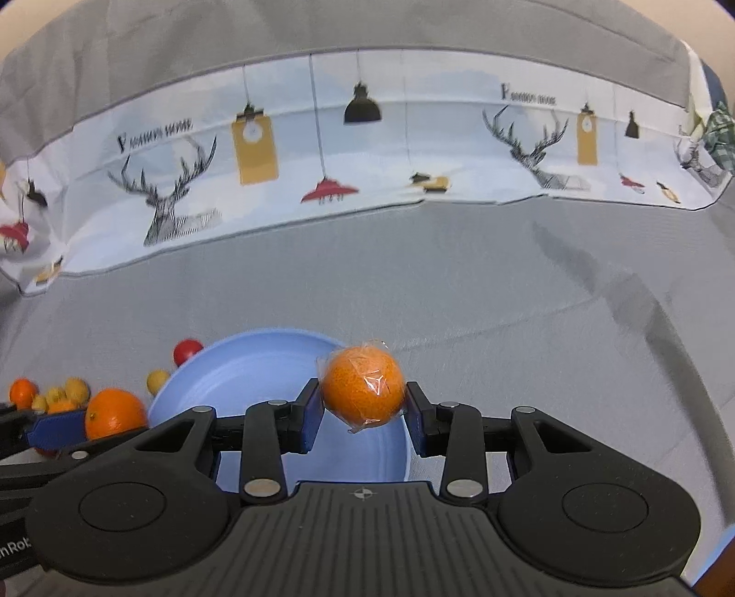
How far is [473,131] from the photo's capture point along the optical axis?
0.504 m

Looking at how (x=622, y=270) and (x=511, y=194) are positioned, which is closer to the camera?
(x=622, y=270)

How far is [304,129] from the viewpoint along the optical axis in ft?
1.536

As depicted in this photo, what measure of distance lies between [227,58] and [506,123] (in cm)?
46.7

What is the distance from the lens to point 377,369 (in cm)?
13.1

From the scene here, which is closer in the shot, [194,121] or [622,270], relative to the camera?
[622,270]

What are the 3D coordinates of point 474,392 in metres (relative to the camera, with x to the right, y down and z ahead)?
(0.090, 0.069, 0.266)

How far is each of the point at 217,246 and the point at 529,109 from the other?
0.560 m

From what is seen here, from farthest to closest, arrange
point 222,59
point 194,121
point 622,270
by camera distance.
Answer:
1. point 194,121
2. point 222,59
3. point 622,270

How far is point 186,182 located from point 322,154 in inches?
8.86

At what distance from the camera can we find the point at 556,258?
361 millimetres

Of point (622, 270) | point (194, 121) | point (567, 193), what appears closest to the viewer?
point (622, 270)

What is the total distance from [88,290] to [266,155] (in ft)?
1.085

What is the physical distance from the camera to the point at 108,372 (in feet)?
0.907

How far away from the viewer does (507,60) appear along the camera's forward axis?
1.419ft

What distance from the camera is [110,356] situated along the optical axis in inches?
11.40

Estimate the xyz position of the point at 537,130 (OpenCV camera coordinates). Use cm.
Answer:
(31.7, -32.5, 51.0)

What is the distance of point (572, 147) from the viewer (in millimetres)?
532

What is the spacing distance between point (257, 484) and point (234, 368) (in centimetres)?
23.0

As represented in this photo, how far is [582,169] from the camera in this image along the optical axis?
54.2 centimetres

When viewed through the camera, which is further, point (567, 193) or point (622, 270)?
point (567, 193)

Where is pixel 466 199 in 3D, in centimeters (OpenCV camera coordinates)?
(14.0, -15.0, 44.2)

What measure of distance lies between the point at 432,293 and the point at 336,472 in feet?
0.641
